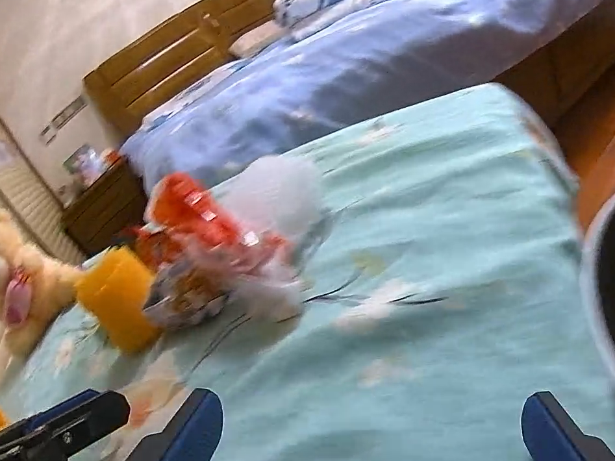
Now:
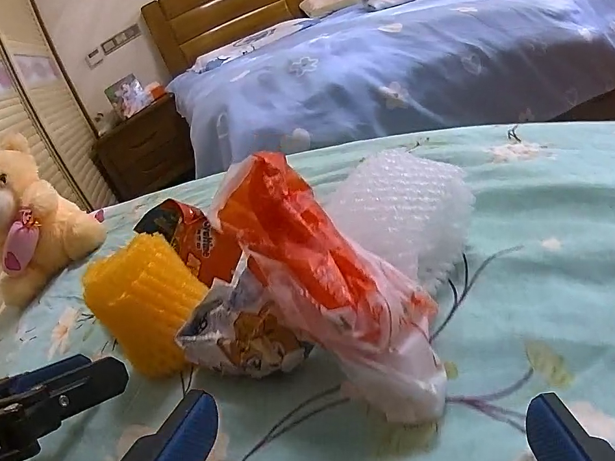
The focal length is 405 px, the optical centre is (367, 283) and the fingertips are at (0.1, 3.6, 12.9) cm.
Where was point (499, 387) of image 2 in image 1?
[338, 284]
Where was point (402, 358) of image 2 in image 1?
[263, 272]
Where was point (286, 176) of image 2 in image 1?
[185, 185]
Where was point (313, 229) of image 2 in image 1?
[203, 209]
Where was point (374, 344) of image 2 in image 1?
[243, 266]
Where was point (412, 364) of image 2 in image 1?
[271, 276]
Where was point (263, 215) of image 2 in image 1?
[176, 210]
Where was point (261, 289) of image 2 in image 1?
[186, 260]
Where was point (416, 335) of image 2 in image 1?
[271, 258]
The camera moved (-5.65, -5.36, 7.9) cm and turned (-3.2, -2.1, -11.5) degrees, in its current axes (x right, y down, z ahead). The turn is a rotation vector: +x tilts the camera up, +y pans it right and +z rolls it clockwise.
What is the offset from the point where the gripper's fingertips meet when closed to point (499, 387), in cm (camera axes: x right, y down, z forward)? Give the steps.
In image 1: (338, 284)
Lens distortion: small
With the camera's turn undone = (338, 284) rotated by (3.2, 2.1, 11.5) degrees = (355, 257)
Disparity in x = 355 - 499 = -144 px
Pixels from centre = 355 - 367 = -12 px
Depth = (focal length * move right - pixels from centre * move ahead) / disparity = (405 * (-5.65) - (-12) * 7.9) / (-144) = (-2288.25 - (-94.8)) / (-144) = -2193.45 / (-144) = 15.2 cm
Right of the camera ≈ 5.3 cm
Down from the camera ≈ 4.2 cm
From the fingertips = (right, down, depth) - fingertips = (5.3, 4.2, 15.2) - (0.1, 3.6, 12.9) = (5.2, 0.6, 2.3) cm
Would closing now pinch that exact spot? no
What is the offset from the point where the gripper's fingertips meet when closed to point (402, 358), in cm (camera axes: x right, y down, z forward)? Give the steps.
In image 1: (263, 272)
Lens distortion: small
With the camera's turn undone = (263, 272) rotated by (3.2, 2.1, 11.5) degrees = (285, 231)
Disparity in y = 231 - 358 = -127 px
Pixels from centre = 231 - 283 = -52 px
Depth = (focal length * move down - pixels from centre * move ahead) / disparity = (405 * (-5.36) - (-52) * 7.9) / (-127) = (-2170.8 - (-410.8)) / (-127) = -1760 / (-127) = 13.9 cm
Right of the camera = (x - centre x) * depth / focal length = (402 - 367) * 13.9 / 405 = 1.2 cm
Down from the camera = (y - centre y) * depth / focal length = (358 - 283) * 13.9 / 405 = 2.6 cm
From the fingertips = (right, down, depth) - fingertips = (1.2, 2.6, 13.9) - (0.1, 3.6, 12.9) = (1.1, -1.0, 1.0) cm
Would closing now pinch that exact spot? maybe
